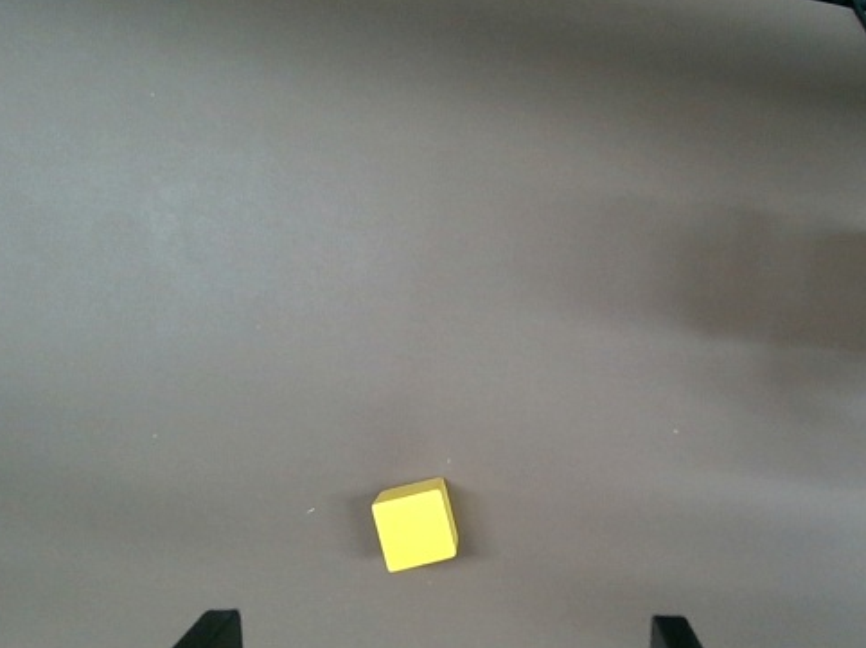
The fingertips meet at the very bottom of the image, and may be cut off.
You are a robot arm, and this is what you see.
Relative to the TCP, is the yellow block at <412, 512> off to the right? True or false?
false

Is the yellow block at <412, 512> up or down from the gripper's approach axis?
down

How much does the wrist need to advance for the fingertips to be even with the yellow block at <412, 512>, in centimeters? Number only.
31

